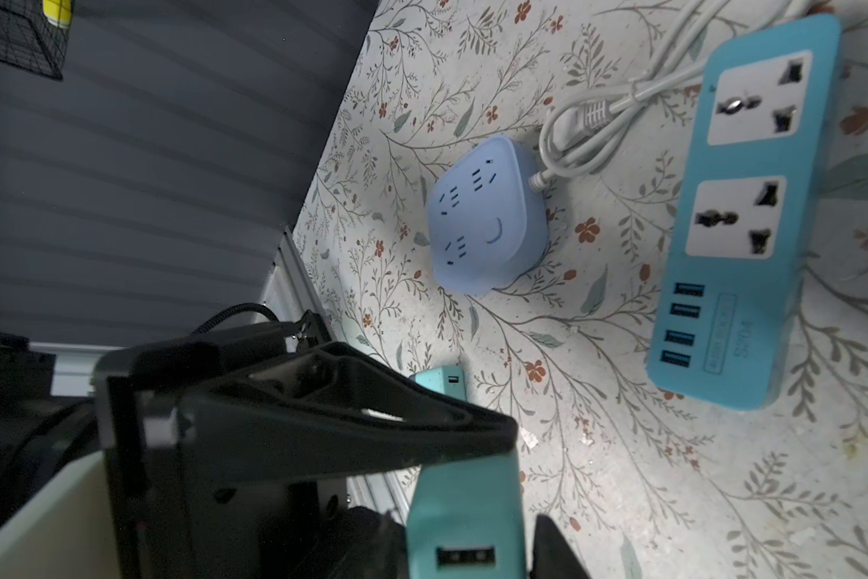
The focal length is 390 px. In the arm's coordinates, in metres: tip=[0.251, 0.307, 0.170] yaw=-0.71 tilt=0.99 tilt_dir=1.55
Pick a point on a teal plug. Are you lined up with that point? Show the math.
Teal plug: pixel (470, 576)
Where the gripper would land if lowered straight down: (669, 466)
Error right in the image ≈ 0.010 m (measured in the arm's xy plane; from this camera angle, the point appears left of the landing spot)
Error up in the image ≈ -0.004 m
Image right, in the arm's axes = (cos(yaw), sin(yaw)) = (cos(-0.71), sin(-0.71)) = (0.758, -0.652)
Image up, in the arm's axes = (-sin(yaw), cos(yaw)) = (0.652, 0.758)
Move = error right × image right + error up × image up = 0.010 × (0.758, -0.652) + (-0.004) × (0.652, 0.758) = (0.005, -0.010) m
New position = tip + move = (0.251, 0.307) + (0.005, -0.010) = (0.256, 0.297) m
Distance to move = √(0.005² + (-0.010)²) = 0.011 m
Lined up (within 0.02 m)? 0.011 < 0.02, so yes
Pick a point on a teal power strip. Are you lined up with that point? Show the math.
Teal power strip: pixel (750, 206)
Where the gripper would land if lowered straight down: (669, 466)
Error right in the image ≈ 0.056 m
Error up in the image ≈ 0.109 m
Image right, in the arm's axes = (cos(yaw), sin(yaw)) = (cos(-0.71), sin(-0.71)) = (0.758, -0.652)
Image up, in the arm's axes = (-sin(yaw), cos(yaw)) = (0.652, 0.758)
Move = error right × image right + error up × image up = 0.056 × (0.758, -0.652) + 0.109 × (0.652, 0.758) = (0.114, 0.046) m
New position = tip + move = (0.251, 0.307) + (0.114, 0.046) = (0.365, 0.353) m
Distance to move = √(0.114² + 0.046²) = 0.123 m
Lined up (within 0.02 m)? 0.123 ≥ 0.02, so no
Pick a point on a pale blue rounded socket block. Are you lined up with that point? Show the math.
Pale blue rounded socket block: pixel (487, 218)
Where the gripper would land if lowered straight down: (669, 466)
Error right in the image ≈ -0.095 m
Error up in the image ≈ 0.157 m
Image right, in the arm's axes = (cos(yaw), sin(yaw)) = (cos(-0.71), sin(-0.71)) = (0.758, -0.652)
Image up, in the arm's axes = (-sin(yaw), cos(yaw)) = (0.652, 0.758)
Move = error right × image right + error up × image up = -0.095 × (0.758, -0.652) + 0.157 × (0.652, 0.758) = (0.030, 0.181) m
New position = tip + move = (0.251, 0.307) + (0.030, 0.181) = (0.281, 0.488) m
Distance to move = √(0.030² + 0.181²) = 0.183 m
Lined up (within 0.02 m)? 0.183 ≥ 0.02, so no
